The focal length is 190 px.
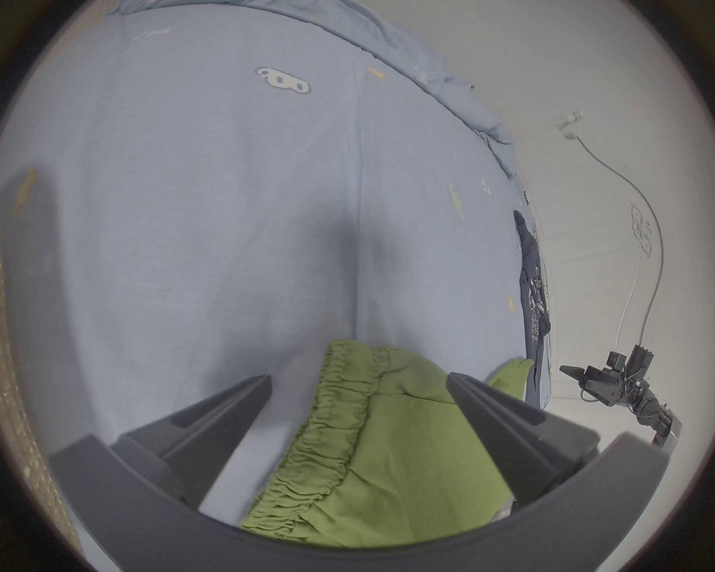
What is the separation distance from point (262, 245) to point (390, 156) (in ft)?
0.49

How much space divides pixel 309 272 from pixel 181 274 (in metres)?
0.06

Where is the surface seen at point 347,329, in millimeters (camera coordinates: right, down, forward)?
(-6, 25, 111)

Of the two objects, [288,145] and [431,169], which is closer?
[288,145]

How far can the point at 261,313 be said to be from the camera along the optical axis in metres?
0.09

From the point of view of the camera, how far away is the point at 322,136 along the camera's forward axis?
0.12 meters

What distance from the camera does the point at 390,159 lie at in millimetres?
162

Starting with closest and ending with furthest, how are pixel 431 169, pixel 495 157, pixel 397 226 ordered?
1. pixel 397 226
2. pixel 431 169
3. pixel 495 157

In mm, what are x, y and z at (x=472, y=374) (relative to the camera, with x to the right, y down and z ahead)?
(130, 99, 186)

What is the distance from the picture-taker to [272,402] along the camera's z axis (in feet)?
0.27

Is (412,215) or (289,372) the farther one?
(412,215)

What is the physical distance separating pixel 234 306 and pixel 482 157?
1.989ft

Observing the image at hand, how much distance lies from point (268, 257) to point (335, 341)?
5.7 cm

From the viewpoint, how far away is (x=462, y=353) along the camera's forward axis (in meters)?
0.18

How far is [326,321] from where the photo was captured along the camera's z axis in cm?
10.4

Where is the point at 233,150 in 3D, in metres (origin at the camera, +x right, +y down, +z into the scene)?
(-0.073, -0.080, 0.086)

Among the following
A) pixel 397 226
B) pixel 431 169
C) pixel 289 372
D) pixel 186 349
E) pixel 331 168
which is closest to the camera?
pixel 186 349

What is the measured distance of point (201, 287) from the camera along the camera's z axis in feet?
0.24

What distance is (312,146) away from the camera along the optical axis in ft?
0.38

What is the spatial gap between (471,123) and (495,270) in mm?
482

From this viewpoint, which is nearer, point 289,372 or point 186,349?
point 186,349

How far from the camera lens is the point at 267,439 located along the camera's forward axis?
0.07 metres

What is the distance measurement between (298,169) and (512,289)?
0.41 metres
